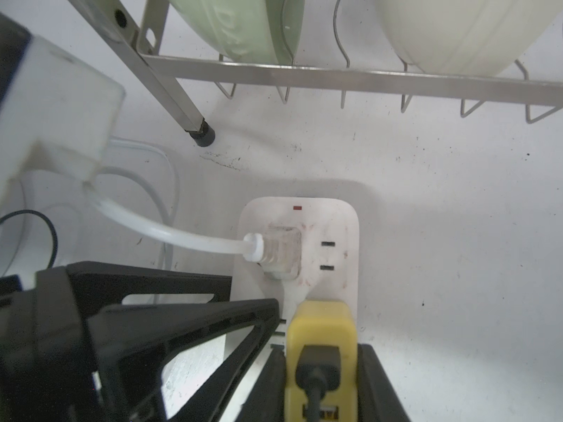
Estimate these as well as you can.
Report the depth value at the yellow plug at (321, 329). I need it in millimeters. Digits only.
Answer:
78
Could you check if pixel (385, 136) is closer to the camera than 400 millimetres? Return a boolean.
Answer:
True
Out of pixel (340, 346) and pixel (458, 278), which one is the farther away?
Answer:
pixel (458, 278)
